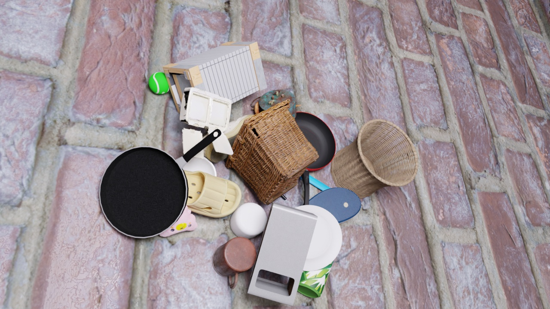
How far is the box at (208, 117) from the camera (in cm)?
104.8
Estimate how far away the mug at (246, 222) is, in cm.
110.8
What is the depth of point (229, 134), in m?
1.141
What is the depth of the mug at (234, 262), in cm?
102.3
